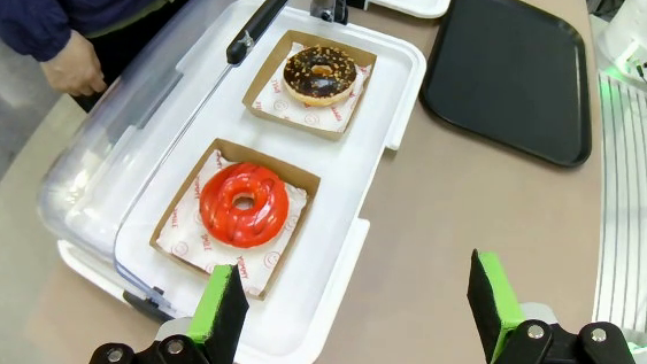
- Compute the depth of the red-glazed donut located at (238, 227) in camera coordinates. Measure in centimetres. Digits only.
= 39.5
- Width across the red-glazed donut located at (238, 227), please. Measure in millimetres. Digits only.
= 89
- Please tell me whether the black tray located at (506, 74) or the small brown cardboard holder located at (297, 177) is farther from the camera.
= black tray
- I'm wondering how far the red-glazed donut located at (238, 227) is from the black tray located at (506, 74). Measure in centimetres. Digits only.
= 45.1
